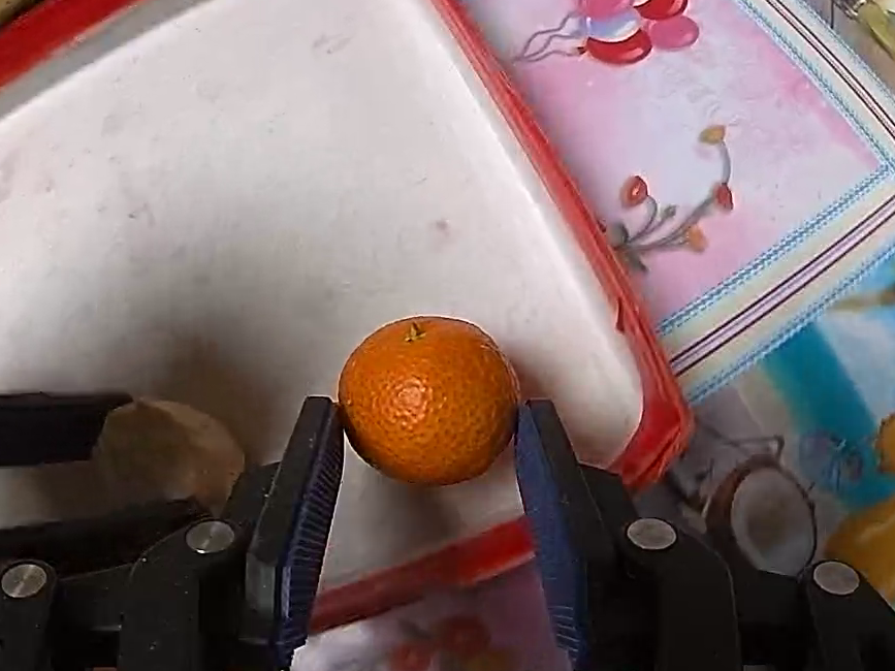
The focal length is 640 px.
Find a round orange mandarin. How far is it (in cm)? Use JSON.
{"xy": [429, 401], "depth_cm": 11.3}
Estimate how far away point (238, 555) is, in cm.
7.5
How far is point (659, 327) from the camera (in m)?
0.152
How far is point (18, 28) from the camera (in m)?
0.184
